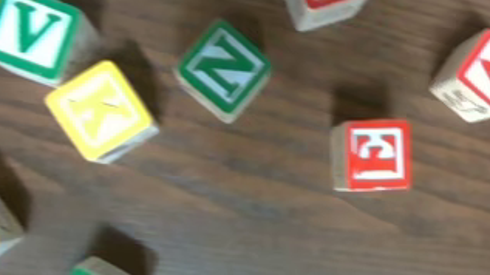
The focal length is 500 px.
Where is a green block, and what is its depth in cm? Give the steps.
Pixel: (223, 70)
Edges: (198, 101), (249, 42)
Apparent size = sqrt((249 - 198)**2 + (101 - 42)**2) = 78 px
Actual size ~ 3.2 cm
Distance = focal length * actual size / apparent size = 500 * 3.2 / 78 = 20.5 cm
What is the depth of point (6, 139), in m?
0.221
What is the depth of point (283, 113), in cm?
24.2
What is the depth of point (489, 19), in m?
0.258
